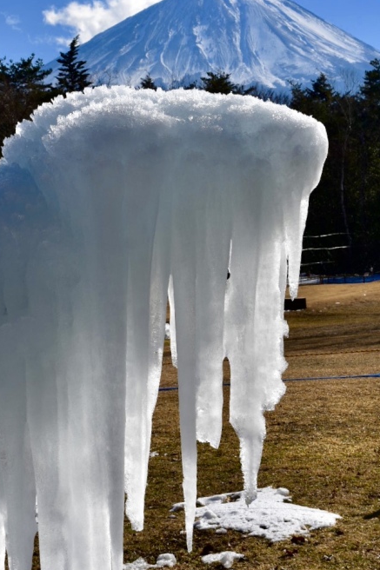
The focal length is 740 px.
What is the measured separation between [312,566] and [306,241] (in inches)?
1295

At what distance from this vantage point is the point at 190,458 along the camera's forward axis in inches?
96.2

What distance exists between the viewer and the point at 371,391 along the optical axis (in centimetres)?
1100

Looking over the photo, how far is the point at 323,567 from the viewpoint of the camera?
505cm

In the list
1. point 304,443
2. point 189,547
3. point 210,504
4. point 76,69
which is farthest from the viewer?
point 76,69

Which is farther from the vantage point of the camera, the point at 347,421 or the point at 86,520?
the point at 347,421

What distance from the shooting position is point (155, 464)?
784 centimetres

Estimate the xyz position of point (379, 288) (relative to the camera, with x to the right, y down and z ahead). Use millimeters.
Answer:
(6740, 108, 26368)

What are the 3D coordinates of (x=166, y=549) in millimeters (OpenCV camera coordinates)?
(-174, 1960, 5484)

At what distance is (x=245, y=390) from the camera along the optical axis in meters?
2.37

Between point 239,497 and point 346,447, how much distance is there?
198cm

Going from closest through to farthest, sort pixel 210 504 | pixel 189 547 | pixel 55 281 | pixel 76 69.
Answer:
pixel 55 281
pixel 189 547
pixel 210 504
pixel 76 69

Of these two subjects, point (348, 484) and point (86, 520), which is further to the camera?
point (348, 484)

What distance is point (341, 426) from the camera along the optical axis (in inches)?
356

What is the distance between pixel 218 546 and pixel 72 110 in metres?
4.21

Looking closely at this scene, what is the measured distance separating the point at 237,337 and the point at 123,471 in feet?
1.76

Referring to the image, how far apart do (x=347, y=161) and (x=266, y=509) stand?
3324 centimetres

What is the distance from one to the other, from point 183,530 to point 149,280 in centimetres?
419

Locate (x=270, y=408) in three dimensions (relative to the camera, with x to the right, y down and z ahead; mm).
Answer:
(257, 398, 2380)

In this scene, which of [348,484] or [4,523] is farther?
[348,484]

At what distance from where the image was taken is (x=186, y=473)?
2.51 metres

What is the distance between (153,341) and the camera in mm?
2326

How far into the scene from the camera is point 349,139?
38.2 m
